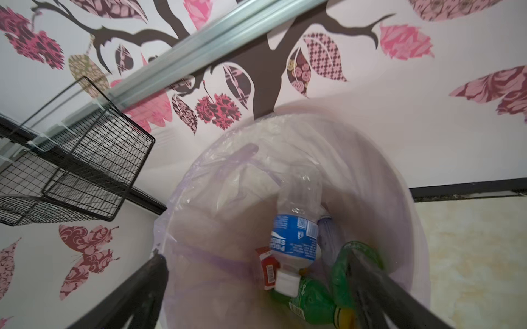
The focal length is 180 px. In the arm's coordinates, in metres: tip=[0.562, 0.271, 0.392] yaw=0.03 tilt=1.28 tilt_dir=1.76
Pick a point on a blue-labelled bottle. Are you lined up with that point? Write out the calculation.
Blue-labelled bottle: at (296, 236)
Spot straight below the gripper: (341, 317)
Gap right in the picture ≈ -0.021 m
Gap up in the picture ≈ 0.079 m
Picture right, in the arm's axes = (cos(yaw), sin(yaw)) = (cos(0.03), sin(0.03)) = (1.000, 0.030)
Picture up, in the arm's axes = (-sin(yaw), cos(yaw)) = (-0.030, 1.000)
Move = gap right × picture right + gap up × picture up = -0.021 × (1.000, 0.030) + 0.079 × (-0.030, 1.000) = (-0.023, 0.078) m
Target = tip + move = (0.562, 0.271) + (-0.023, 0.078) = (0.539, 0.349) m
Length of the move = √((-0.023)² + 0.078²) = 0.081 m
Lined up (within 0.02 m)? 0.081 ≥ 0.02, so no
